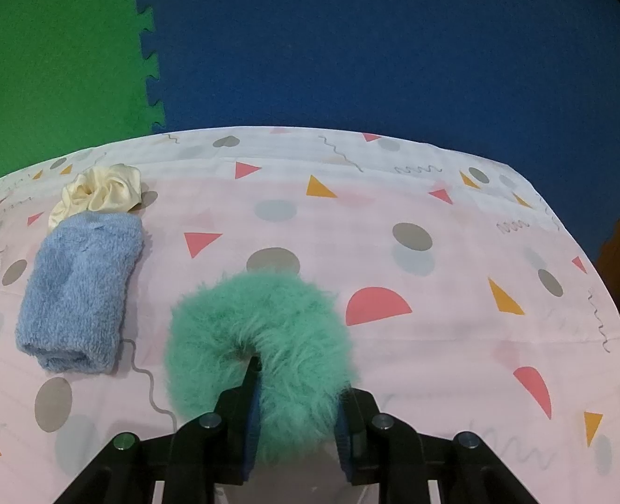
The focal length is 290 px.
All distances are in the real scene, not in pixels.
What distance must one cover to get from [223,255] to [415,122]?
0.321m

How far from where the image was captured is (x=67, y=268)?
11.9 centimetres

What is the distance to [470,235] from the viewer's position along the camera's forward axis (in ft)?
0.711

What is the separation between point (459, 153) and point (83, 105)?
0.567 m

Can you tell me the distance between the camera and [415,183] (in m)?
0.271

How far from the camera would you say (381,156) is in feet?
1.008

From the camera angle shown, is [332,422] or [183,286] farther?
[183,286]

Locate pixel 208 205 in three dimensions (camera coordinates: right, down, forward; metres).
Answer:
(-0.079, -0.038, 0.215)

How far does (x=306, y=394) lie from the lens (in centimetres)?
9.6

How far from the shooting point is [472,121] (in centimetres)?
33.9

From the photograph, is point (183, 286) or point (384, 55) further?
point (384, 55)

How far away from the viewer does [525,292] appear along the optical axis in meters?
0.174

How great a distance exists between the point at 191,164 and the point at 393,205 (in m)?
0.198

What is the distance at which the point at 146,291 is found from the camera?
5.84 inches

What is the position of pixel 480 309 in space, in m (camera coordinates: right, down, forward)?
(0.110, 0.033, 0.158)

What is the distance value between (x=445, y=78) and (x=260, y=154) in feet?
0.886
